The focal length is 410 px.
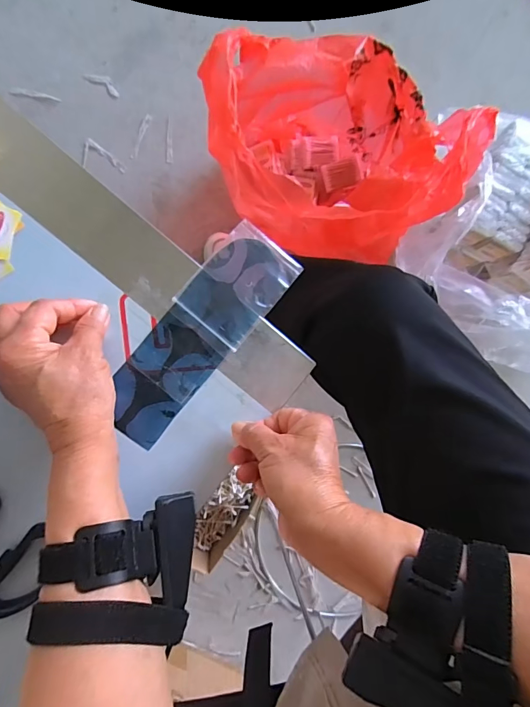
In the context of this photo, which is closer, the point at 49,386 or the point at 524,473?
the point at 49,386

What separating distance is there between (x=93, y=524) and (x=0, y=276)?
0.676ft

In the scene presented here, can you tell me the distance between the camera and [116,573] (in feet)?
0.820

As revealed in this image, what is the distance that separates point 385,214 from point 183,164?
1.379ft

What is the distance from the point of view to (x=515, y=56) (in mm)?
862

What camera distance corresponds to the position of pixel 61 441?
0.875 feet

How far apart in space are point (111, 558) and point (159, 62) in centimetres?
85.6

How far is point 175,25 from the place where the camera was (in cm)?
76.0

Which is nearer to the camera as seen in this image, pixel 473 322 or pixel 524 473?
pixel 524 473

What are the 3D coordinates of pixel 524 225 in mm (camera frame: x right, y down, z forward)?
(446, -220, 702)

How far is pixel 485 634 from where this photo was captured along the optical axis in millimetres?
200

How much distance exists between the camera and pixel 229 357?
346 millimetres

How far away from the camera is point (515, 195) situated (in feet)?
2.298

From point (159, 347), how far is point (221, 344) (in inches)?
2.01

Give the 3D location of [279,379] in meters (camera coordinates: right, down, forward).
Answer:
(0.013, 0.022, 0.352)

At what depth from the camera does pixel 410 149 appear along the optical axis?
0.595 m

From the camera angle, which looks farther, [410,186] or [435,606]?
[410,186]

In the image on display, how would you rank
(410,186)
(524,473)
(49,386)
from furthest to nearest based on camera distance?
(410,186) > (524,473) > (49,386)

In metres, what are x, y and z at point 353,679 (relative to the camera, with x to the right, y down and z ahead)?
(0.049, 0.180, 0.226)

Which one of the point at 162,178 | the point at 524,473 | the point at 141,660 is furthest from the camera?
the point at 162,178

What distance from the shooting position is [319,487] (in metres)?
0.264

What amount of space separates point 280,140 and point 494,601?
78.5 cm

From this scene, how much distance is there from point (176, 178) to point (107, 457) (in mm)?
655
